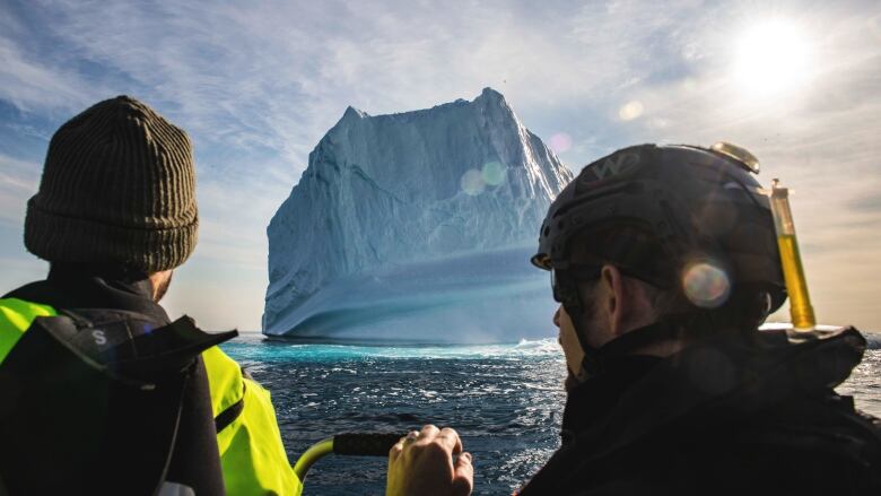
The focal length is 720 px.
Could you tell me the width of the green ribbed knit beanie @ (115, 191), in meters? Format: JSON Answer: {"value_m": 0.221}
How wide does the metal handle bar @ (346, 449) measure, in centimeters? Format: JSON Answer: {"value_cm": 3.1}
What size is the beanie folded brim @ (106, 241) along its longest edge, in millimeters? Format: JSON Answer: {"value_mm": 206}
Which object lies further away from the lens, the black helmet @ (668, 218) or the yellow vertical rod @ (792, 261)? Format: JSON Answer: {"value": "black helmet"}
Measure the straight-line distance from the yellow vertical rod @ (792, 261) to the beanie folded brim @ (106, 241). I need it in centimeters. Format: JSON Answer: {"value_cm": 77.2}
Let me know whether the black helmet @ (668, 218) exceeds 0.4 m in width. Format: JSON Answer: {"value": false}
